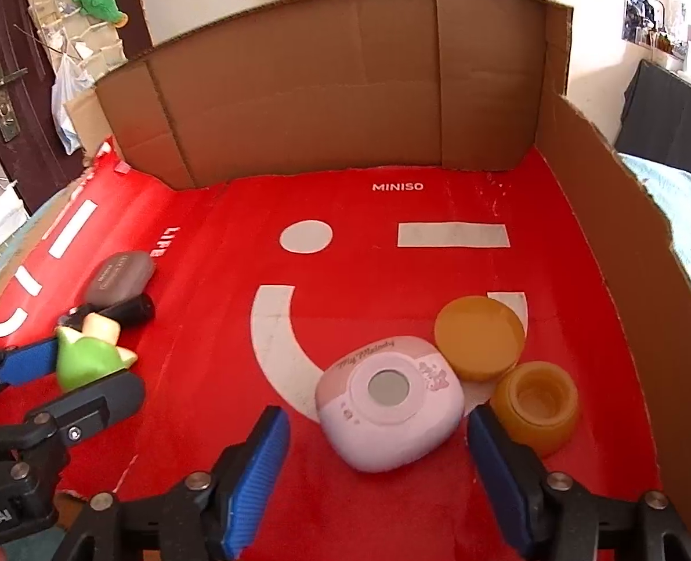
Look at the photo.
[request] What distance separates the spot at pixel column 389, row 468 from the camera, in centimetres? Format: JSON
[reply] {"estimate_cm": 10.7}
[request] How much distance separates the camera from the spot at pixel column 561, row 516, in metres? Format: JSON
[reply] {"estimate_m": 0.053}
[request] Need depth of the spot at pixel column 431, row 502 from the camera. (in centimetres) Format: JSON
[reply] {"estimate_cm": 10.5}
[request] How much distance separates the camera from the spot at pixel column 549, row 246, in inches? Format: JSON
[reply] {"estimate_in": 6.6}
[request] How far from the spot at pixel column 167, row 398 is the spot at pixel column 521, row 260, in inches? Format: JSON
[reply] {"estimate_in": 7.7}
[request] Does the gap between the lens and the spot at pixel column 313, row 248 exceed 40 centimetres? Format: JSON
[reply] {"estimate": false}
